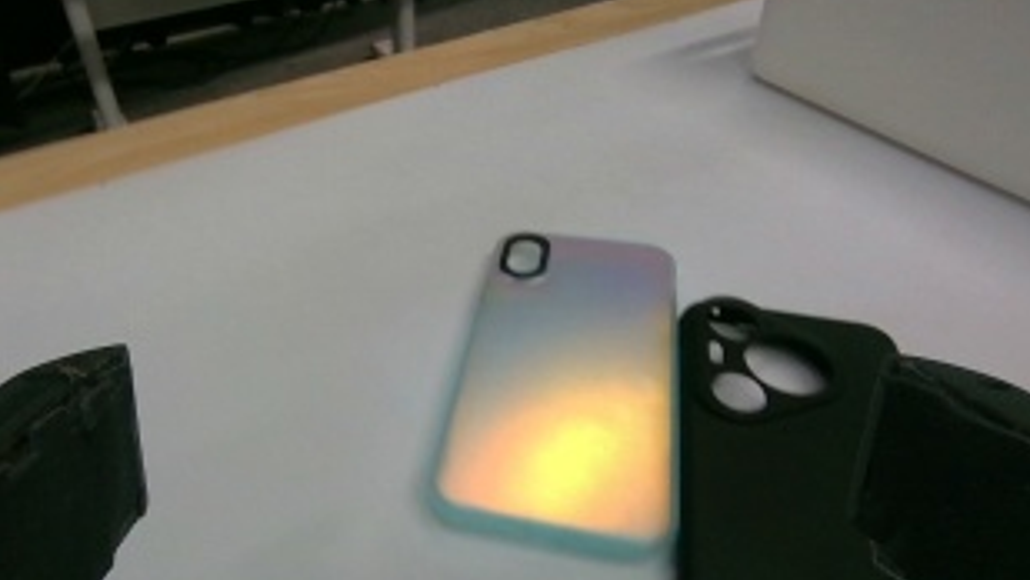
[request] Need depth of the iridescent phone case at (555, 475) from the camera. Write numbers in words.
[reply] Twenty-two centimetres
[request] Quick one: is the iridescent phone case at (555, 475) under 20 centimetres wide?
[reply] Yep
